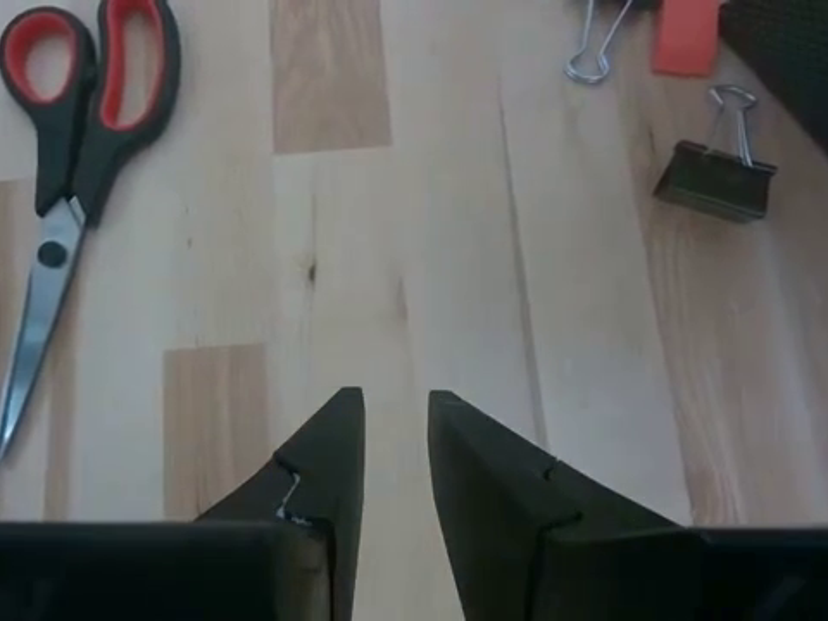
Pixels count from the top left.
Operator: A crop window starts centred on the image; to move it farther from the scissors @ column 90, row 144, should it slide right or left?
Robot: right
Operator: When packing items in order from the camera's right side to its left side, would the gripper be packed after the scissors?
Robot: no
